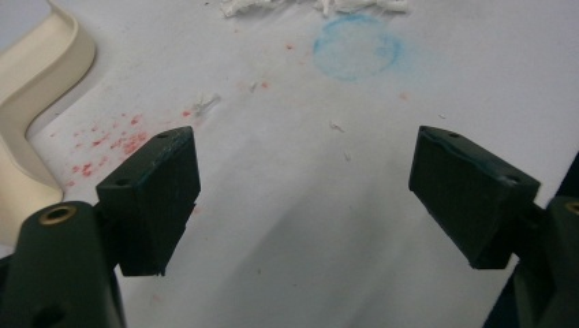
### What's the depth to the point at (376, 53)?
15.4 cm

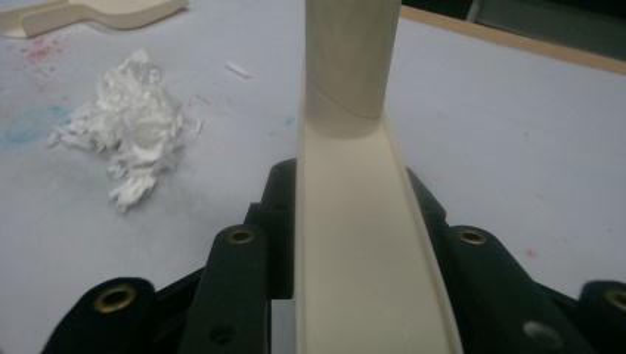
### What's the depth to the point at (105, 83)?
29.8 cm

